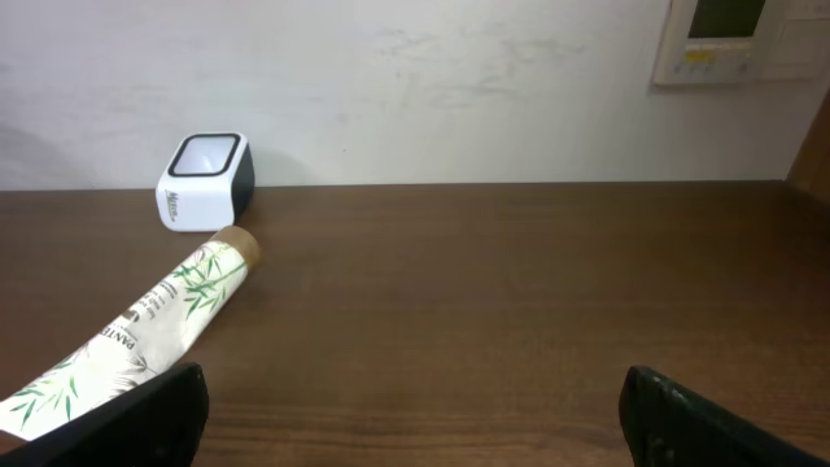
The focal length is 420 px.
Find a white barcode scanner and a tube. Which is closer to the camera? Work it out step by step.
White barcode scanner: at (205, 183), depth: about 49.1 cm
Tube: at (143, 343), depth: about 29.4 cm
Depths: 29.4 < 49.1
Closer to the camera: tube
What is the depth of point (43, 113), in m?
0.583
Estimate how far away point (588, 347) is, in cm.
33.7
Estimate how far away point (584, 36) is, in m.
0.537
